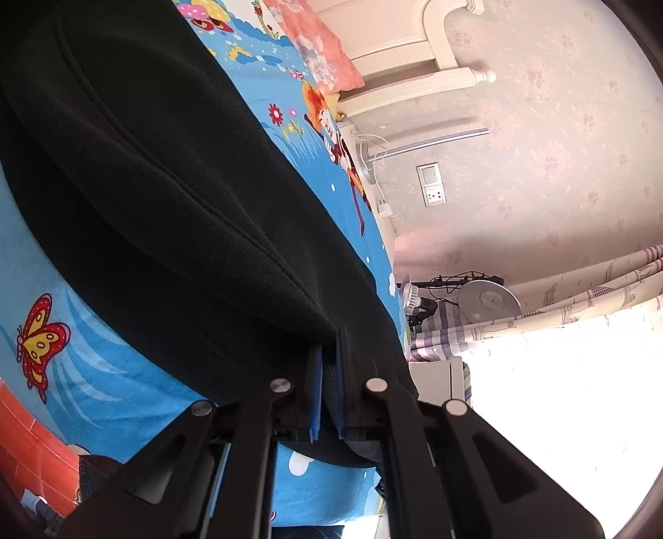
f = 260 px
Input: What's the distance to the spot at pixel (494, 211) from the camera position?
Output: The depth is 34.2 inches.
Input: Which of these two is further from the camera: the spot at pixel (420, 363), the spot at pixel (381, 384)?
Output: The spot at pixel (420, 363) is the farther one.
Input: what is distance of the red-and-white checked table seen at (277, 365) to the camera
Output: I don't see the red-and-white checked table anywhere in the frame.
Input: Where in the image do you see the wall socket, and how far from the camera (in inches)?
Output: (433, 189), 35.5 inches
